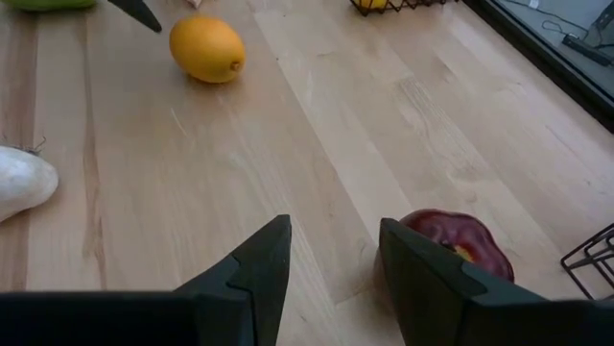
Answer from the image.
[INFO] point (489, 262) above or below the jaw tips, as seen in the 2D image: below
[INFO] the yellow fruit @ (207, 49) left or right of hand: left
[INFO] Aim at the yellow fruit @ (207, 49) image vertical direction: up
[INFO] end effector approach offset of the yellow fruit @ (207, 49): 20.4 centimeters
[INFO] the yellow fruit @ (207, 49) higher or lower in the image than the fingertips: higher
